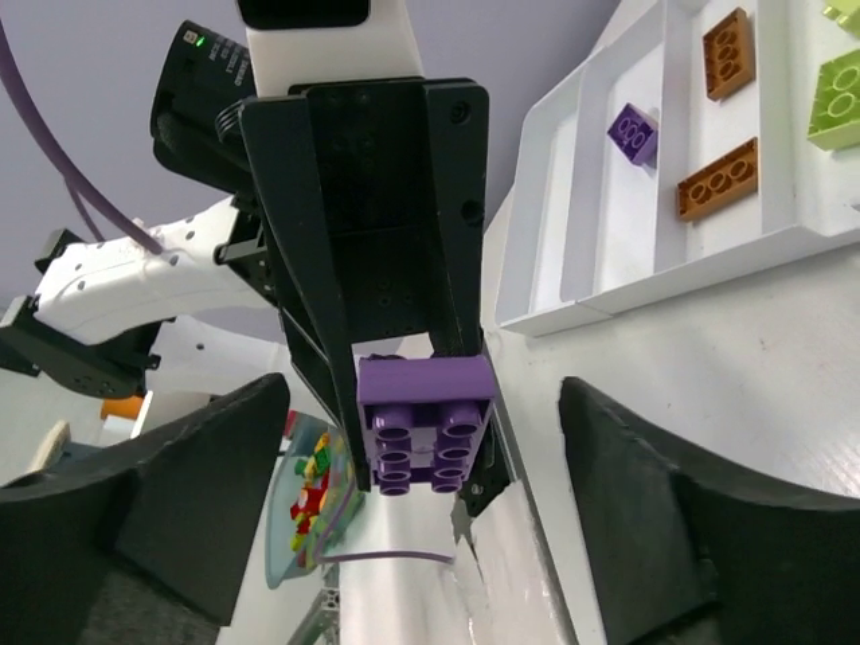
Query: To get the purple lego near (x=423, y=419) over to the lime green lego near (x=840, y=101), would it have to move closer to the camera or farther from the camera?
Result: farther
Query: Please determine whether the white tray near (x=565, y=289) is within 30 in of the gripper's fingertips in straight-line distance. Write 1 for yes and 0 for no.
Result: 1
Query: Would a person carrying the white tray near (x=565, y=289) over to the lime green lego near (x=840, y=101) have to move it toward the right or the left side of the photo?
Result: right
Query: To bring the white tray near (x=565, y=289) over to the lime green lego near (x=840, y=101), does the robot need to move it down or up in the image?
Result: up
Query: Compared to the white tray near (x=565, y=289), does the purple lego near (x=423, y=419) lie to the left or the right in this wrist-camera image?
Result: left
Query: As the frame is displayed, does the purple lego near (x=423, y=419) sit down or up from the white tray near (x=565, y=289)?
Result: down
